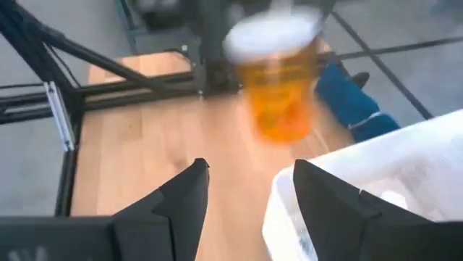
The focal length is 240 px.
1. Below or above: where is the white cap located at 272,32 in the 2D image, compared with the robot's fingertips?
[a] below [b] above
b
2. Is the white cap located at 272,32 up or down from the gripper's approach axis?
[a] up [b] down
a
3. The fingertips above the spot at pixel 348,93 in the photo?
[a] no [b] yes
a
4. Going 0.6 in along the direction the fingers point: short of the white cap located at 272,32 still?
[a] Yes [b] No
a
